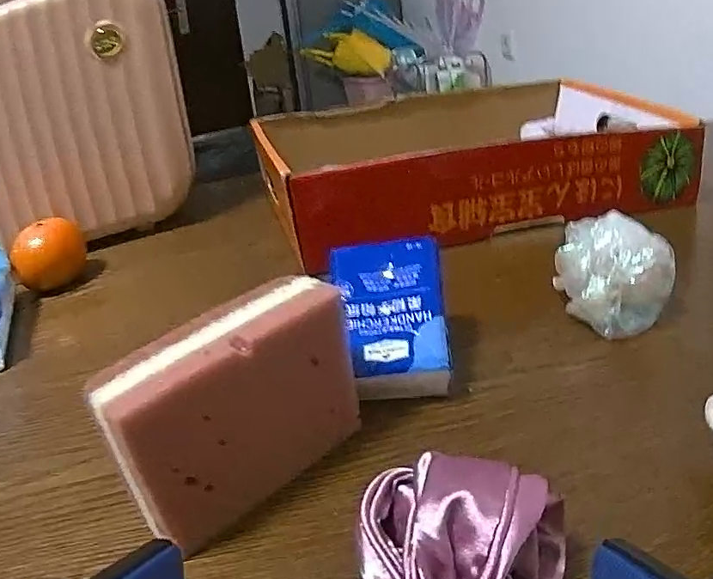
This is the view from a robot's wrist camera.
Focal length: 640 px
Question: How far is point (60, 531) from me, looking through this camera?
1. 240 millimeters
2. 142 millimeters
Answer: 1

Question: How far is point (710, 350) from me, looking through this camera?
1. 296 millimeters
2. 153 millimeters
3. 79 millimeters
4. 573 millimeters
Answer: 1

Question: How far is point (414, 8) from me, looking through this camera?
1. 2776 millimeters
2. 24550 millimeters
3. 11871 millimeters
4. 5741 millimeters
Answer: 1

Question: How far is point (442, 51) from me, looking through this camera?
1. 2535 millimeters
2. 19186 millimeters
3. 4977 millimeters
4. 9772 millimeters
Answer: 1

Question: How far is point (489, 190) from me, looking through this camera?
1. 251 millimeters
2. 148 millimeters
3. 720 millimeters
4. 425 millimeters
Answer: 4

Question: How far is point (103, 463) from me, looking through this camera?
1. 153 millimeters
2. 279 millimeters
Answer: 2

